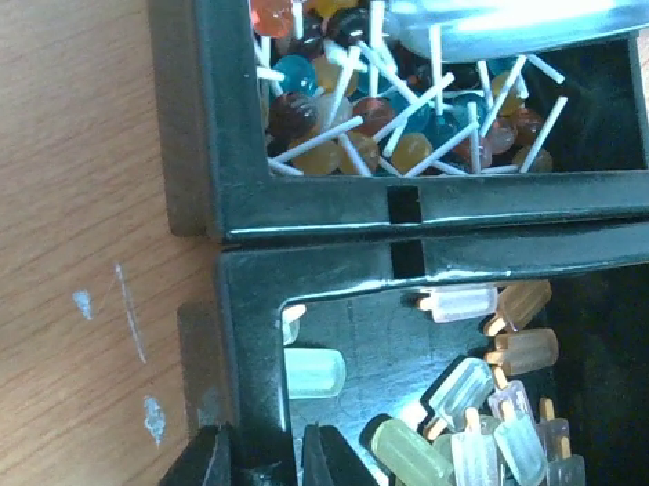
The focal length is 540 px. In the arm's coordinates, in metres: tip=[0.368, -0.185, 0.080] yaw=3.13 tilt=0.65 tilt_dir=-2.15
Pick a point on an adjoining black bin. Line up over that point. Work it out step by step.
Adjoining black bin: at (612, 383)
Going straight down, the gripper lands at: (269, 459)
Gap right in the picture ≈ 0.147 m
Gap up in the picture ≈ 0.003 m
Picture right, in the arm's axes = (cos(yaw), sin(yaw)) = (cos(3.13), sin(3.13)) = (-1.000, 0.012)
Picture up, in the arm's axes = (-sin(yaw), cos(yaw)) = (-0.012, -1.000)
Move = gap right × picture right + gap up × picture up = 0.147 × (-1.000, 0.012) + 0.003 × (-0.012, -1.000) = (-0.147, -0.001) m
Target = tip + move = (0.368, -0.185) + (-0.147, -0.001) = (0.221, -0.186) m
Distance to move = √((-0.147)² + (-0.001)²) = 0.147 m
Lined up before moving (within 0.02 m)? 0.147 ≥ 0.02, so no
